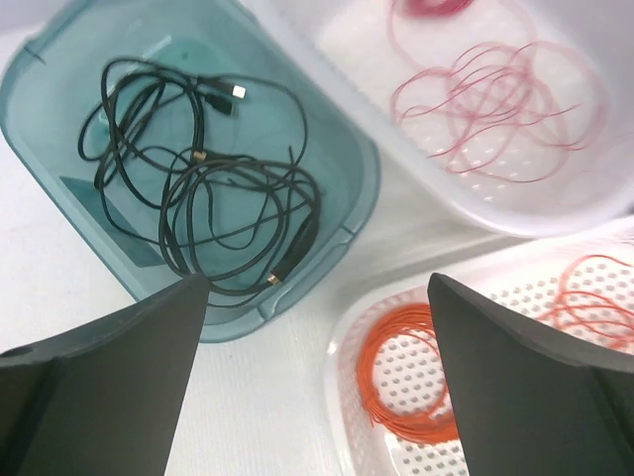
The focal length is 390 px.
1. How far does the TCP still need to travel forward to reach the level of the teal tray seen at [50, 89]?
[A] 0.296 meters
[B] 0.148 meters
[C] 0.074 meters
[A] 0.296 meters
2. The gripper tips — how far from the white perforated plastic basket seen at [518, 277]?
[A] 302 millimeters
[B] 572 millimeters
[A] 302 millimeters
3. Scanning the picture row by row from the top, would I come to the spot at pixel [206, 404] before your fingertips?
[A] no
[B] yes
[A] no
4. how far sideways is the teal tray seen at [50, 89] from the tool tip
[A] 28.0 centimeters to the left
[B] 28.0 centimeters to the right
[A] 28.0 centimeters to the left
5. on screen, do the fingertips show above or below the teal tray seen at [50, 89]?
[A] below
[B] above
[A] below
